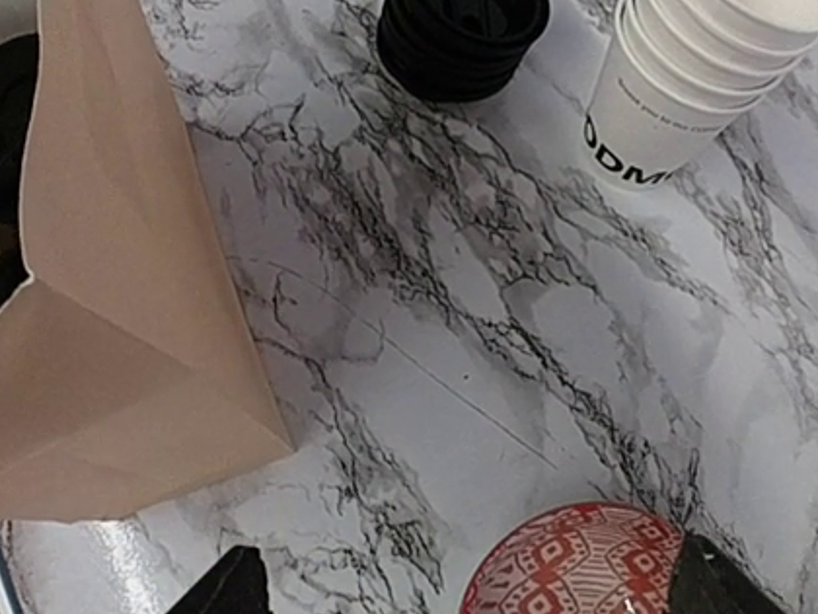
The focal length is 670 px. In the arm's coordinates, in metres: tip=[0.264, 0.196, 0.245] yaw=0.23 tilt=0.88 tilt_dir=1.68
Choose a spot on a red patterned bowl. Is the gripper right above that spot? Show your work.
Red patterned bowl: at (563, 607)
Where the gripper would land: (399, 543)
Error right in the picture ≈ 0.080 m
Error up in the picture ≈ -0.035 m
Picture right, in the arm's axes = (cos(yaw), sin(yaw)) = (cos(0.23), sin(0.23)) = (0.974, 0.228)
Picture up, in the arm's axes = (-sin(yaw), cos(yaw)) = (-0.228, 0.974)
Move = error right · picture right + error up · picture up = 0.080 · (0.974, 0.228) + (-0.035) · (-0.228, 0.974) = (0.086, -0.016) m
Target = tip + move = (0.264, 0.196) + (0.086, -0.016) = (0.350, 0.180) m
Distance to move = √(0.086² + (-0.016)²) = 0.087 m
Lined up (within 0.02 m)? 0.087 ≥ 0.02, so no
